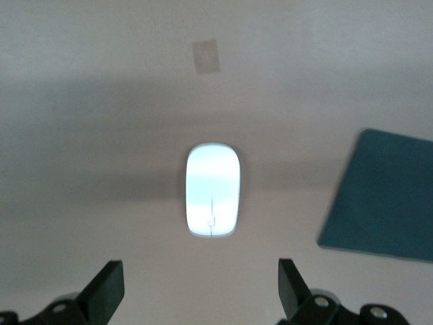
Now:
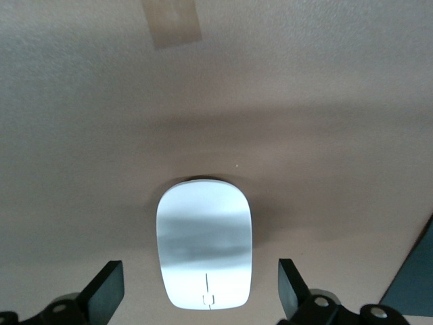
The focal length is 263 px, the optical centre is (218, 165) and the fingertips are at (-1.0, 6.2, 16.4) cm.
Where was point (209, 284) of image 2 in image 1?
[213, 209]
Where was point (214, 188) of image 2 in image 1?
[220, 150]
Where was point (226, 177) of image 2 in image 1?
[227, 145]
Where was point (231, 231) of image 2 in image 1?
[228, 178]
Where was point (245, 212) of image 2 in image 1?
[236, 168]
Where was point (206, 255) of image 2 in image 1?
[213, 192]
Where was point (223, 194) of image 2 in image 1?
[225, 155]
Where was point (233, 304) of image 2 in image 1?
[225, 228]
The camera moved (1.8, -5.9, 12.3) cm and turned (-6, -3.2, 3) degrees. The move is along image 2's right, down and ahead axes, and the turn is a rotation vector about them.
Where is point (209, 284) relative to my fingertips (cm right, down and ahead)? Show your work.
Same point in image 1: (213, 209)
Lens distortion: small
Without the rotation = (213, 209) rotated by (6, 3.2, -3) degrees = (229, 181)
Shift in y = 181 - 284 = -103 px
Pixels from centre = 181 - 165 = 16 px
Depth = (focal length × move down - pixels from centre × move ahead) / shift = (263 × (-5.9) - 16 × 12.3) / (-103) = (-1551.7 - 196.8) / (-103) = -1748.5 / (-103) = 17.0 cm
Right of the camera = (x - centre x) × depth / focal length = (209 - 218) × 17.0 / 263 = -0.6 cm
Down from the camera = (y - centre y) × depth / focal length = (284 - 165) × 17.0 / 263 = 7.7 cm
From the fingertips = (right, down, depth) - fingertips = (-0.6, 7.7, 17.0) - (-1.0, 6.2, 16.4) = (0.4, 1.5, 0.6) cm
Would closing now pinch that exact spot? maybe
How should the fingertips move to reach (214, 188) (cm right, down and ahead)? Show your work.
Same point in image 1: (220, 150)
Lens distortion: small
Without the rotation = (220, 150) rotated by (6, 3.2, -3) degrees = (233, 122)
Shift in y = 122 - 188 = -66 px
Pixels from centre = 122 - 165 = -43 px
Depth = (focal length × move down - pixels from centre × move ahead) / shift = (263 × (-5.9) - (-43) × 12.3) / (-66) = (-1551.7 - (-528.9)) / (-66) = -1022.8 / (-66) = 15.5 cm
Right of the camera = (x - centre x) × depth / focal length = (214 - 218) × 15.5 / 263 = -0.2 cm
Down from the camera = (y - centre y) × depth / focal length = (188 - 165) × 15.5 / 263 = 1.4 cm
From the fingertips = (right, down, depth) - fingertips = (-0.2, 1.4, 15.5) - (-1.0, 6.2, 16.4) = (0.8, -4.8, -0.9) cm
Would closing now pinch that exact spot? no
